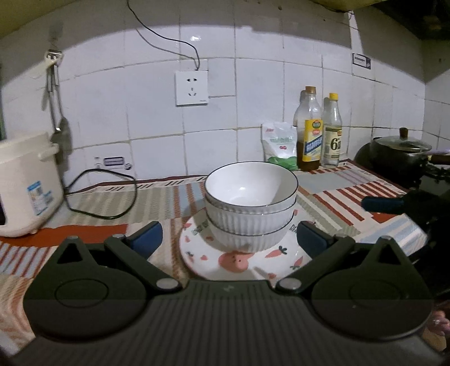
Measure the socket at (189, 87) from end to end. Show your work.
Physical span: about 8.9 cm
Opposite edges: (174, 88), (208, 87)
Apparent span = sqrt((208 - 174)^2 + (88 - 87)^2) = 34 px
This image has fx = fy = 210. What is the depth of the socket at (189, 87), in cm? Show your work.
Distance from the camera = focal length * physical span / apparent span = 210 * 8.9 / 34 = 55.0 cm
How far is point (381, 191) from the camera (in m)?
0.469
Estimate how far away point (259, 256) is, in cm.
27.4
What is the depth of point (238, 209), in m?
0.222
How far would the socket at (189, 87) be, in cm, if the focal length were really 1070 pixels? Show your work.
Distance from the camera = focal length * physical span / apparent span = 1070 * 8.9 / 34 = 280.1 cm
